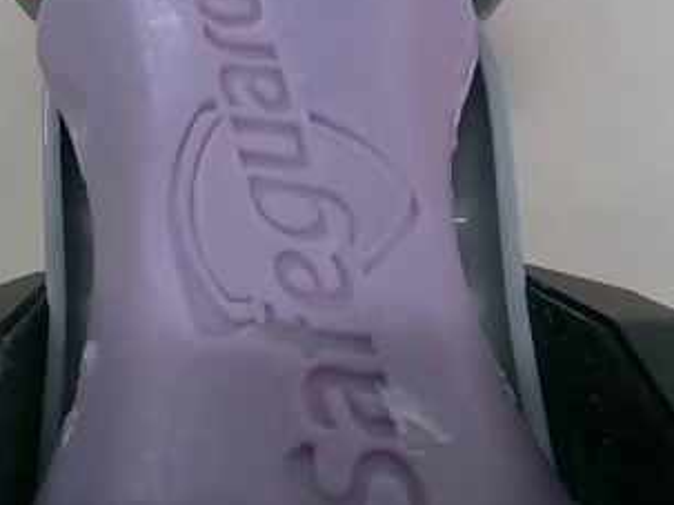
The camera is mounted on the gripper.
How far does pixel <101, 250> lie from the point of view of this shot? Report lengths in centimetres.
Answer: About 7.5 cm
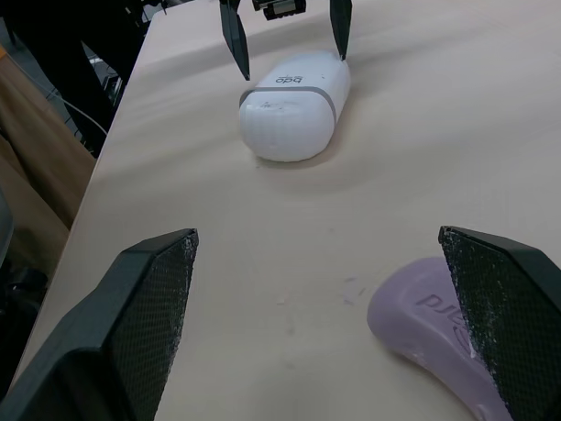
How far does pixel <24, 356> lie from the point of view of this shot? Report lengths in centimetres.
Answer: About 18.3 cm
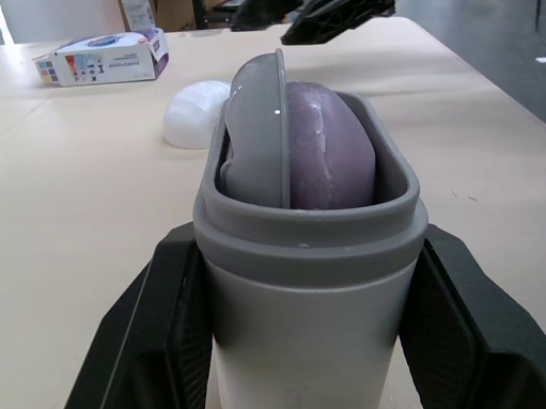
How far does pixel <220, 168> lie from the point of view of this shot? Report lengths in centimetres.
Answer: About 7.7 cm
